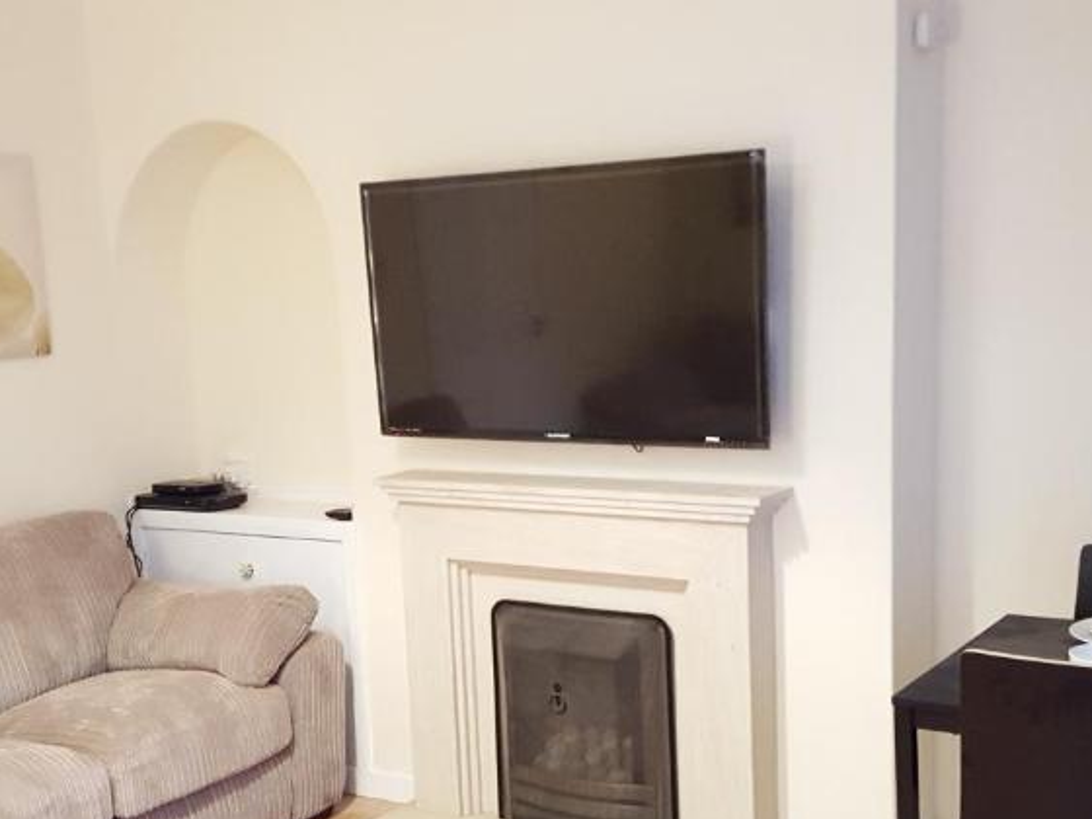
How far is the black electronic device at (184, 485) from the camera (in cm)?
464.1
